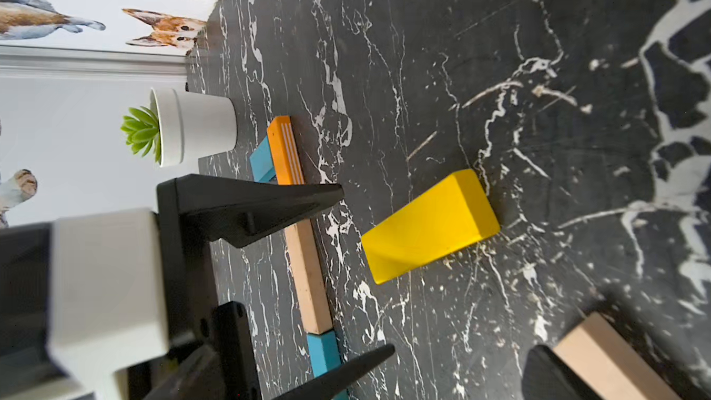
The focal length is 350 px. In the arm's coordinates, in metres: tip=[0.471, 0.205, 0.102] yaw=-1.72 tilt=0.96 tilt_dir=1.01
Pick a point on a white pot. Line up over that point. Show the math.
White pot: at (196, 126)
Spot straight below the gripper: (544, 274)
Error right in the image ≈ -0.397 m
Error up in the image ≈ 0.045 m
Image right, in the arm's axes = (cos(yaw), sin(yaw)) = (cos(-1.72), sin(-1.72)) = (-0.149, -0.989)
Image up, in the arm's axes = (-sin(yaw), cos(yaw)) = (0.989, -0.149)
Move = error right * image right + error up * image up = -0.397 * (-0.149, -0.989) + 0.045 * (0.989, -0.149) = (0.104, 0.386) m
Goal = tip + move = (0.471, 0.205) + (0.104, 0.386) = (0.575, 0.591) m
Distance to move = sqrt(0.104^2 + 0.386^2) = 0.400 m
Lined up before the move (within 0.02 m)? 0.400 >= 0.02, so no
